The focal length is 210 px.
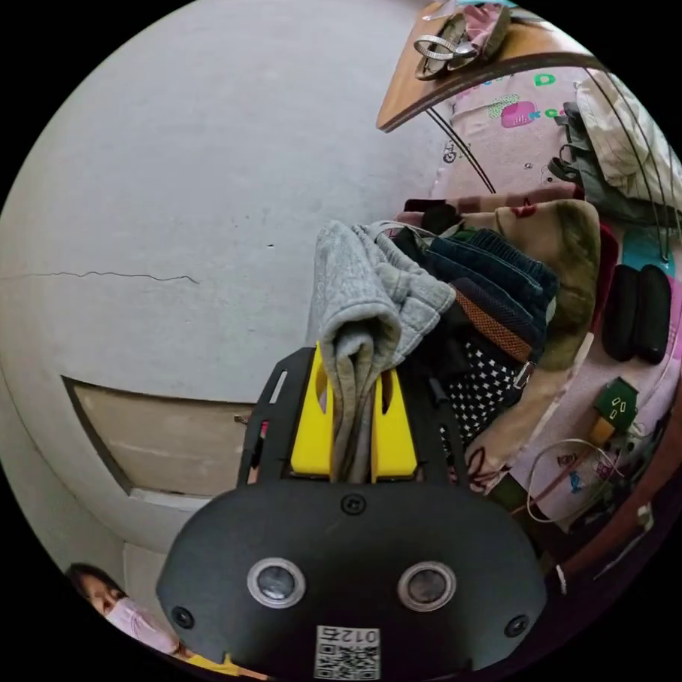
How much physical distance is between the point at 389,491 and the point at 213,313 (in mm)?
710

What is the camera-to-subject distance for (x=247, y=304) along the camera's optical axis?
63.3cm

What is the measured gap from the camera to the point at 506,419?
25.4 cm

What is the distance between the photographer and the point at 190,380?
2.185 feet

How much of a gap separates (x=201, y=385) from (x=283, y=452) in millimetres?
818

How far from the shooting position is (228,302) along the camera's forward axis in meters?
0.61

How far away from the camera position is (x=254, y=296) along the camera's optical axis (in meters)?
0.63

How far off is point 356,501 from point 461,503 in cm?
2.9

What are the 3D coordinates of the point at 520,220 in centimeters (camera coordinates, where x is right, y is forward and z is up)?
(29.6, 23.6, 20.0)

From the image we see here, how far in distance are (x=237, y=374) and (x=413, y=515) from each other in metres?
0.80

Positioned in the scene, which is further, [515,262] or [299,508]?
[515,262]

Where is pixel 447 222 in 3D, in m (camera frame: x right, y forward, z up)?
(0.244, 0.407, 0.276)

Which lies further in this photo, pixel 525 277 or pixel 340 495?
pixel 525 277

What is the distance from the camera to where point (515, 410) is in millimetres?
246

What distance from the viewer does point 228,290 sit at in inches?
23.37

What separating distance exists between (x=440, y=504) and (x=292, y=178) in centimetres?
72.3

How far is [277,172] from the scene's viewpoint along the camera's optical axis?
488 millimetres

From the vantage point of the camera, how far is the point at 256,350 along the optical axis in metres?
0.71

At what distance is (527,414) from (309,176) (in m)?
0.78

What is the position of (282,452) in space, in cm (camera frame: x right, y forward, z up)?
(-2.0, 6.3, -3.6)
